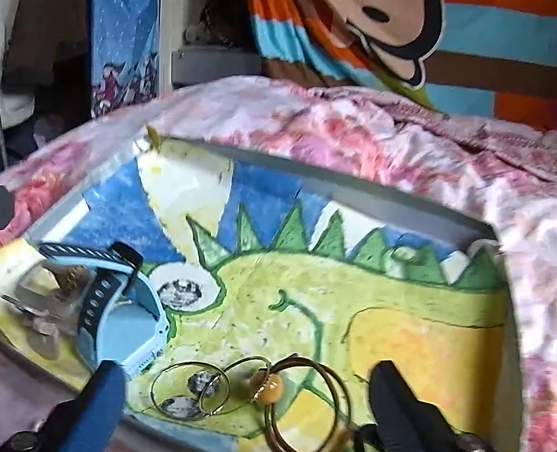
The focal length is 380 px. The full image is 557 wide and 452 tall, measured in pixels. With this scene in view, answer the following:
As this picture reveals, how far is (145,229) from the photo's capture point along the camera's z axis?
11.69 inches

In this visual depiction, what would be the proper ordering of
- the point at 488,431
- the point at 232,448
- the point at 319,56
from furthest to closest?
the point at 319,56, the point at 488,431, the point at 232,448

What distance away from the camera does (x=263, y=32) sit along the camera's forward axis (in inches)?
42.71

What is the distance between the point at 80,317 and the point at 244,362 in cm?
9.9

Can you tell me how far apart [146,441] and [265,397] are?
0.228 feet

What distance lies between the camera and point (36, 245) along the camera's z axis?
0.786ft

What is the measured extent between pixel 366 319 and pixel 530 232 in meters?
0.41

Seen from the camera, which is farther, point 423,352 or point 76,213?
point 76,213

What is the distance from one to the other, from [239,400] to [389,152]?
0.65m

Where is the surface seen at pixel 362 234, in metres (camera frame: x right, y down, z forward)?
(0.072, 0.007, 0.312)

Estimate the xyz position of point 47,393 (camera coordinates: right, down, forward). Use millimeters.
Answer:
(-138, 98, 176)

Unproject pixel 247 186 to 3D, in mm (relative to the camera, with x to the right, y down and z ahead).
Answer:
(-28, -36, 343)

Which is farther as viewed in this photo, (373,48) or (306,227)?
(373,48)

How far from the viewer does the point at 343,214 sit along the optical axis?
0.33 m

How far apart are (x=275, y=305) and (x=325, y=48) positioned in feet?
3.88

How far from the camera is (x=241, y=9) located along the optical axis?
1.20 metres

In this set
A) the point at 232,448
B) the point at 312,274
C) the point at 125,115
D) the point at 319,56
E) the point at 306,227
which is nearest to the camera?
the point at 232,448

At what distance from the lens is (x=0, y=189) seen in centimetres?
12.8

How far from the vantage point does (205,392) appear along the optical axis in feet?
0.64

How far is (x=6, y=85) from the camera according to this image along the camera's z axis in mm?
748

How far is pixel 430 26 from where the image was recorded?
1.21 metres

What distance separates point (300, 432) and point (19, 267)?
22.0 cm

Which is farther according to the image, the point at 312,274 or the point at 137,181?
the point at 137,181
